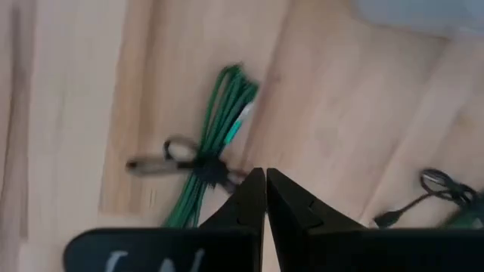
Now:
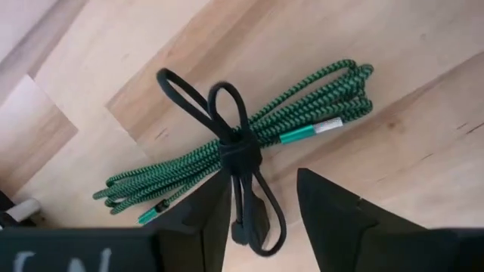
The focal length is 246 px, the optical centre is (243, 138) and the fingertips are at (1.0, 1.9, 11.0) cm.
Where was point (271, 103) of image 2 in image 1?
[206, 121]
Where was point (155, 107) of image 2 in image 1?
[134, 182]
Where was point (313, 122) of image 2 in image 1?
[237, 116]
